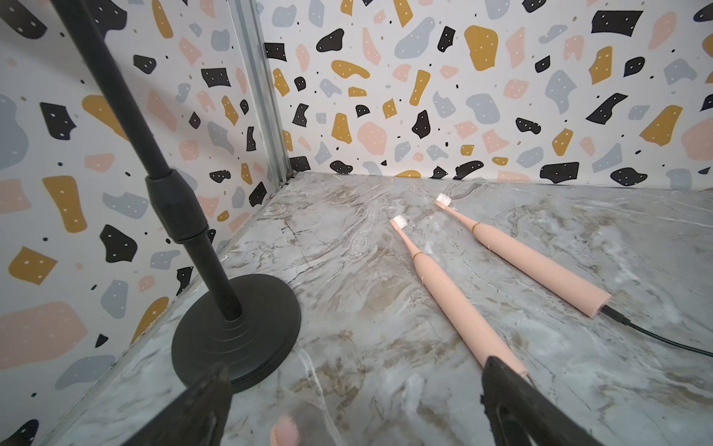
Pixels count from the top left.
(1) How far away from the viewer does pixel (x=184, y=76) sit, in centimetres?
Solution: 33.2 centimetres from the camera.
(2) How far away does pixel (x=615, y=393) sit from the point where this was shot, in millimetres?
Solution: I'd say 180 millimetres.
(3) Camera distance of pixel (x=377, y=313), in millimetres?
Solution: Depth: 245 millimetres.
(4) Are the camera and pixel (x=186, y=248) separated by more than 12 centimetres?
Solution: yes
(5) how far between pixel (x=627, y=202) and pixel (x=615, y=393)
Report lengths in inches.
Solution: About 12.3 inches apart.
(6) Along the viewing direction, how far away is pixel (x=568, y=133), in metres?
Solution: Pixel (x=568, y=133) sits about 0.407 metres away.
